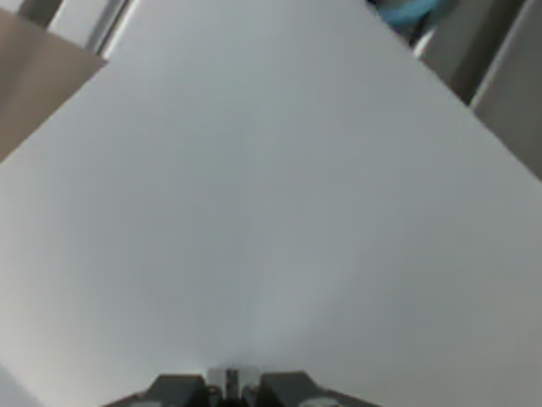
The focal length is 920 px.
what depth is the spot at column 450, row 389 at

264mm.

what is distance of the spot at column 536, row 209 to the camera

261mm.

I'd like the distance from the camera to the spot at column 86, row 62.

265mm.

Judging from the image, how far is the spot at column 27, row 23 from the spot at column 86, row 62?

20mm.

